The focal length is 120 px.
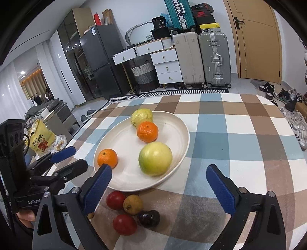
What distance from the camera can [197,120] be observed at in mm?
280

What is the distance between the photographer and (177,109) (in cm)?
34.5

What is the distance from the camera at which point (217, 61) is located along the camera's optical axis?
117.2 cm

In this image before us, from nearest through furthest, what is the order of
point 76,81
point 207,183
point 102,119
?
point 207,183 → point 102,119 → point 76,81

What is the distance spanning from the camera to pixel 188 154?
21.5cm

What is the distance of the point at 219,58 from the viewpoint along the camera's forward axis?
44.38 inches

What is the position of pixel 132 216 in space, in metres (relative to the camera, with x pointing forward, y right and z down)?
(0.149, -0.042, 0.132)

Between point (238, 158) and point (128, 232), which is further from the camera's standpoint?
point (238, 158)

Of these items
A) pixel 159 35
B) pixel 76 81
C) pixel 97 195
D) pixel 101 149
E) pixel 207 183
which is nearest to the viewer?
pixel 97 195

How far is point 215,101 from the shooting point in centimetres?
32.4

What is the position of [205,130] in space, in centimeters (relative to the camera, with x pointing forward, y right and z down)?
(24.8, 10.4, -0.6)

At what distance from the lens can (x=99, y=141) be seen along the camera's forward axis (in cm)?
33.4

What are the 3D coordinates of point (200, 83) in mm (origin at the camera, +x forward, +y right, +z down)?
(1535, 603, -713)

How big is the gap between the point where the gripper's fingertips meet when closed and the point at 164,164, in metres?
0.048

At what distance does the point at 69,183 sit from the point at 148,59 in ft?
6.826

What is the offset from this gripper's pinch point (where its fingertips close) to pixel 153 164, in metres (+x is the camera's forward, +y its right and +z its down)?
(0.046, -0.010, 0.012)

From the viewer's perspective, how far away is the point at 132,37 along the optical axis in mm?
1609

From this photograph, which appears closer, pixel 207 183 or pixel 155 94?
pixel 207 183

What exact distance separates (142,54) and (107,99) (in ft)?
4.358

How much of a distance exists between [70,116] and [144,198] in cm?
202.1

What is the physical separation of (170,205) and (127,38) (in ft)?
7.977

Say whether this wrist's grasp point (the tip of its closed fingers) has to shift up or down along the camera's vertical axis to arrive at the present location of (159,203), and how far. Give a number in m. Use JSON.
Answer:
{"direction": "down", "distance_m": 0.073}

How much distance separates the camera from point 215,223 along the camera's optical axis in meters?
0.111

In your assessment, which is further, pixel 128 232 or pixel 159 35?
pixel 159 35

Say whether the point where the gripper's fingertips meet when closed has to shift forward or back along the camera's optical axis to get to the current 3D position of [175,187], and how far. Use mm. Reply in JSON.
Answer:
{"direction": "forward", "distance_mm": 44}

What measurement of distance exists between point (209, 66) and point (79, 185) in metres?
1.695

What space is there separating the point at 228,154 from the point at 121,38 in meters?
2.522
